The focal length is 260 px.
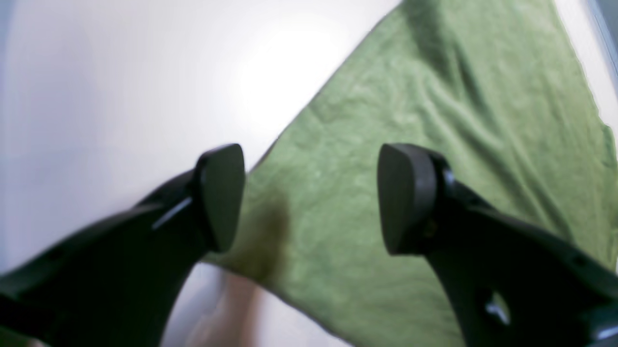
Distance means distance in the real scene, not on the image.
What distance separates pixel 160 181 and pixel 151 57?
6.8cm

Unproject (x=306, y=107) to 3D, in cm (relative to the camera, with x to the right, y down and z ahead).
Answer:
(-0.5, -4.8, 18.3)

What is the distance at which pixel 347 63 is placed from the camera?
0.196m

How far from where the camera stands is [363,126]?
20.2 centimetres

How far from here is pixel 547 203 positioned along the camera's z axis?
31.6 cm

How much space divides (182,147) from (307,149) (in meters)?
0.078

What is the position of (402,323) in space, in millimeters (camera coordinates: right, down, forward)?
(73, 122, 216)

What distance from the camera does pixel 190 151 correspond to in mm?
151

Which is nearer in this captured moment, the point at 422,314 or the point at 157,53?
the point at 157,53

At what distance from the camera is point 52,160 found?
12.5 centimetres

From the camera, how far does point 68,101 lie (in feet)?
0.419

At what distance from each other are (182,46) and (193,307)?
150 mm

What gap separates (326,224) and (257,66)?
4.60 inches

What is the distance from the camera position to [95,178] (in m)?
0.133

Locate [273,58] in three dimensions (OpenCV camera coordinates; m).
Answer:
(-0.027, -0.078, 0.173)

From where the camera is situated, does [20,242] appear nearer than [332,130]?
Yes

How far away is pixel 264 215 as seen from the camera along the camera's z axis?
169mm

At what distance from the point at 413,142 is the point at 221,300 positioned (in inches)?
7.34

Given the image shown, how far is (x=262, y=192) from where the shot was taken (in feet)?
0.554

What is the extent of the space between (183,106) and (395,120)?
15.6 cm
